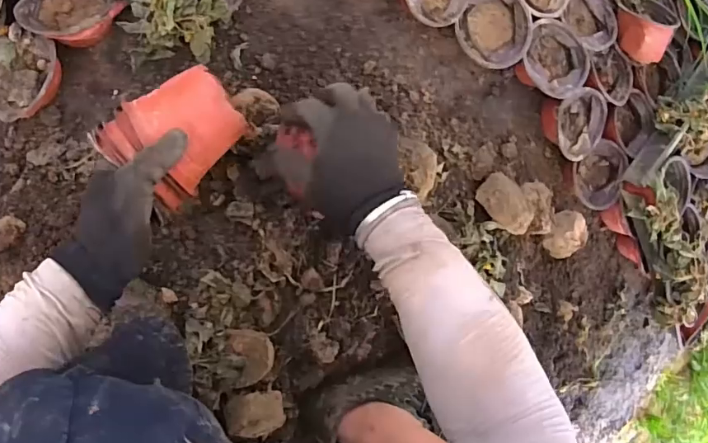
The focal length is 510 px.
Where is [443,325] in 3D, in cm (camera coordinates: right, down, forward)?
(6.5, 7.3, 35.7)

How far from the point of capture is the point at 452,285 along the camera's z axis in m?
0.37

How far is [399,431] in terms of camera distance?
1.770ft

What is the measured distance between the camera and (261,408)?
1.818ft

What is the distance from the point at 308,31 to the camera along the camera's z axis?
0.54 m

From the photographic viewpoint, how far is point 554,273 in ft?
2.37

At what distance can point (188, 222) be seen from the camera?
1.662 ft

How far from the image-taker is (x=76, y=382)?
181 millimetres

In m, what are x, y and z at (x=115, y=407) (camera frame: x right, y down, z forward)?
(-0.095, 0.076, 0.180)

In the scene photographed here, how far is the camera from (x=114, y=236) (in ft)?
1.04

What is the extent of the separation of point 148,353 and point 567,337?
60.6 cm

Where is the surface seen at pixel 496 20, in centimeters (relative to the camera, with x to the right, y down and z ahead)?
(18.3, -24.7, 58.1)

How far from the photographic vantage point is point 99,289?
0.32 metres

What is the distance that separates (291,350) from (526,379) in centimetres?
31.3

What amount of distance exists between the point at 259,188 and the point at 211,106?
0.527 ft

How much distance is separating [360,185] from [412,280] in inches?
3.43
